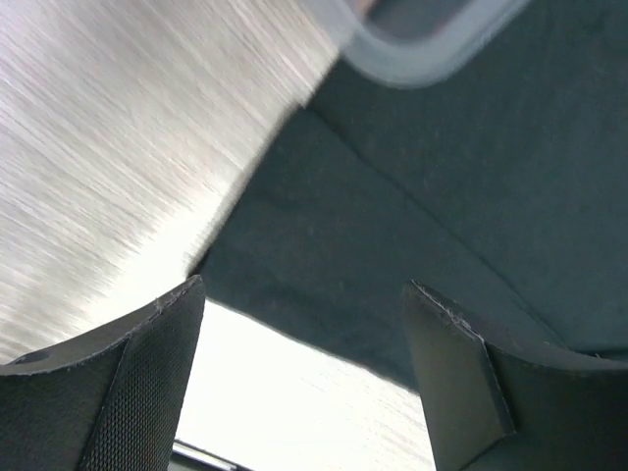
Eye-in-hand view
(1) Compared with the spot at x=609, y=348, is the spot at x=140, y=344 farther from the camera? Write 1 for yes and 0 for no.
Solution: 0
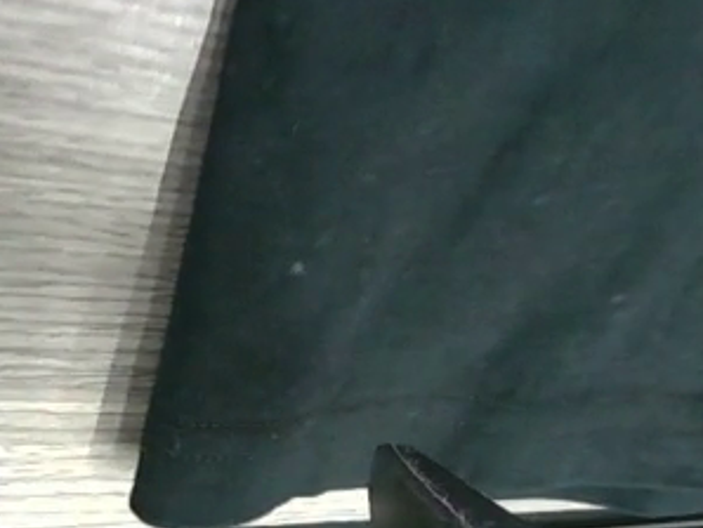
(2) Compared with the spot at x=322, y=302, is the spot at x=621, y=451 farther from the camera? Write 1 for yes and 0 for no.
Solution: 1
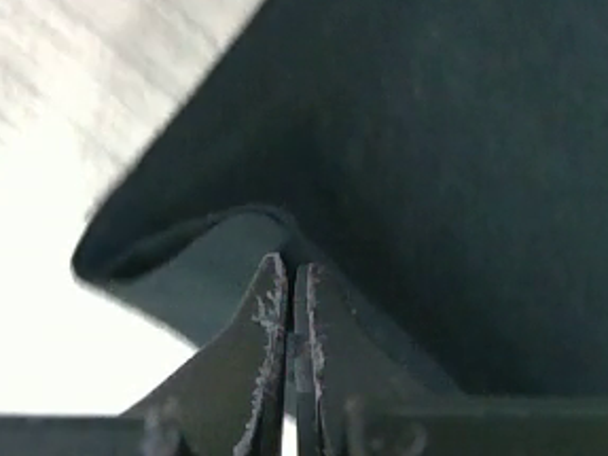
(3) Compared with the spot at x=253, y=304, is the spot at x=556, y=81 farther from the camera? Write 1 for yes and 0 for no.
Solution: 1
